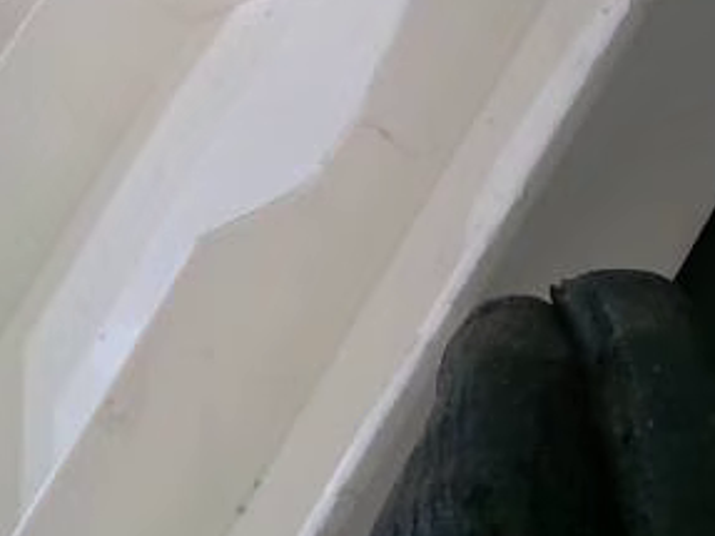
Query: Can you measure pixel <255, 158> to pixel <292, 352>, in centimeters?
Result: Around 5.4 cm.
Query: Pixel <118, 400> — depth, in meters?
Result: Approximately 0.132 m.
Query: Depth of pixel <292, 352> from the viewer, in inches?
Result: 5.3 in or so.
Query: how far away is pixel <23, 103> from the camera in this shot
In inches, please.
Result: Maybe 8.1 in.
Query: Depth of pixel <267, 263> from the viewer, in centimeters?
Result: The depth is 13.2 cm.
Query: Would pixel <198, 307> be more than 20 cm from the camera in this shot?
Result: no
